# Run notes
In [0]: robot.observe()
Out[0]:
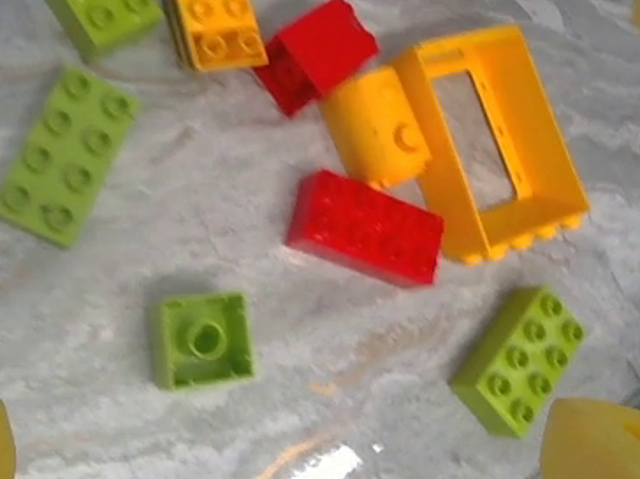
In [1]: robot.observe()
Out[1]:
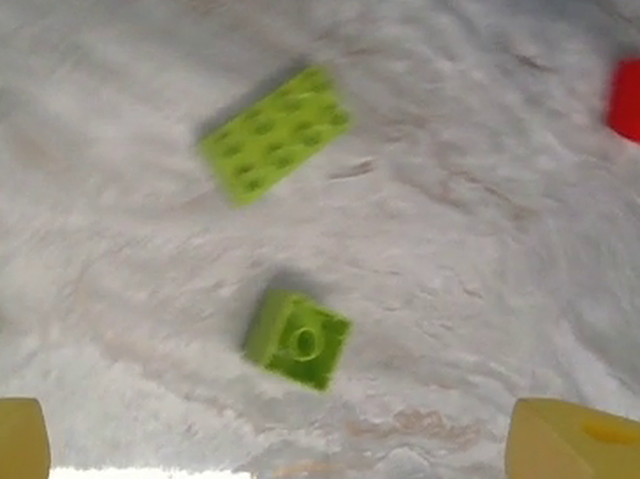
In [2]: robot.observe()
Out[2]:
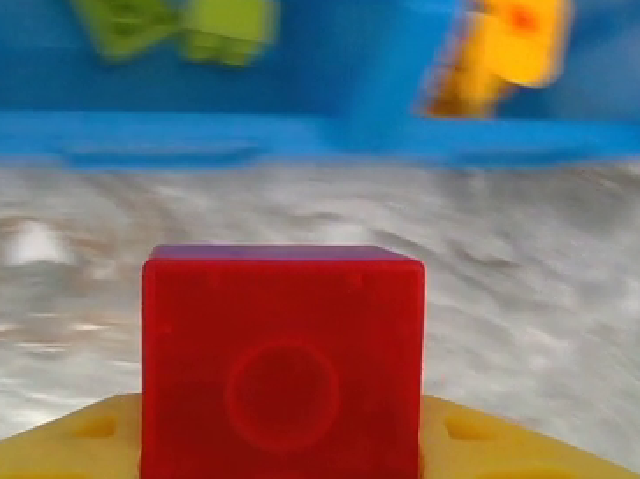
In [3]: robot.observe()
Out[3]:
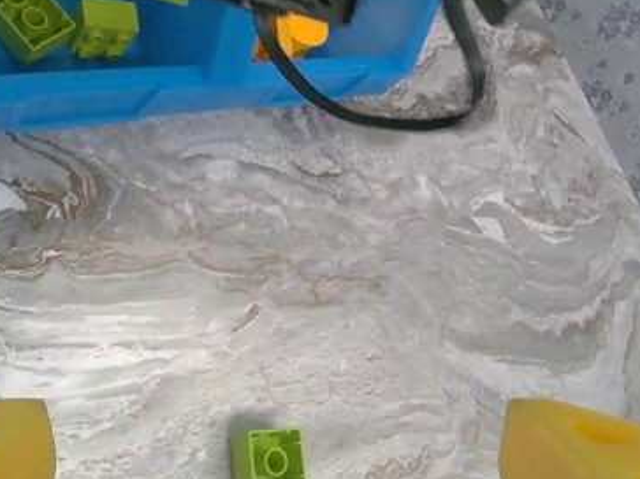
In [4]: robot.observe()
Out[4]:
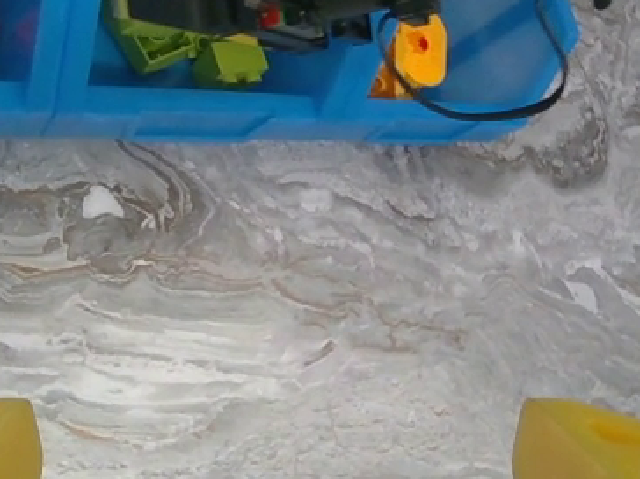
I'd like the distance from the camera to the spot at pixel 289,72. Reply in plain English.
38.7 cm, roughly.
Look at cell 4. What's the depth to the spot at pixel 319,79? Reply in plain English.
Looks like 36.4 cm.
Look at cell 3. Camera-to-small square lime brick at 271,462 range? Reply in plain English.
Maybe 36.4 cm.
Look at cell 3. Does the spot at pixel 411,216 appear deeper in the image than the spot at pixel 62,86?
yes
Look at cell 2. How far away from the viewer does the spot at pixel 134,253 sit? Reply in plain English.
Around 27.8 cm.
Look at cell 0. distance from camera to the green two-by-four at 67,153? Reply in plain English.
Approximately 24.4 cm.
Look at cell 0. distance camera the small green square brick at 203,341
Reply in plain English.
Around 25.3 cm.
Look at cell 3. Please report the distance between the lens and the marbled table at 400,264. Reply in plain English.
Its depth is about 48.1 cm.
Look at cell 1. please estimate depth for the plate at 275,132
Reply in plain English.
27.7 cm or so.
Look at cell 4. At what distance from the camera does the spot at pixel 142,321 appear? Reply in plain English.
The camera is 34.8 cm from the spot at pixel 142,321.
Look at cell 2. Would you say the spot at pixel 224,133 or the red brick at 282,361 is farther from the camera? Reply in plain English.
The spot at pixel 224,133 sits farther back.
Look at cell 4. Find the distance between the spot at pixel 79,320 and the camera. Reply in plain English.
Approximately 33.1 cm.
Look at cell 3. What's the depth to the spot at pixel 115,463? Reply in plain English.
I'd estimate 33.1 cm.
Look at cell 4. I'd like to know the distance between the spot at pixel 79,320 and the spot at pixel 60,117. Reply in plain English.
Best guess: 10.1 cm.
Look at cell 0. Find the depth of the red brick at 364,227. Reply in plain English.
Its depth is about 28.7 cm.
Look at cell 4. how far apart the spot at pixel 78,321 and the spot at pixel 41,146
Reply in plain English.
I get 9.1 cm.
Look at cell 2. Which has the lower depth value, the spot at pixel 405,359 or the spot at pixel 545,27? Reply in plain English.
The spot at pixel 405,359 is in front.
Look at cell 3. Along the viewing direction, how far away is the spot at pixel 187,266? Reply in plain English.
About 38.6 cm.
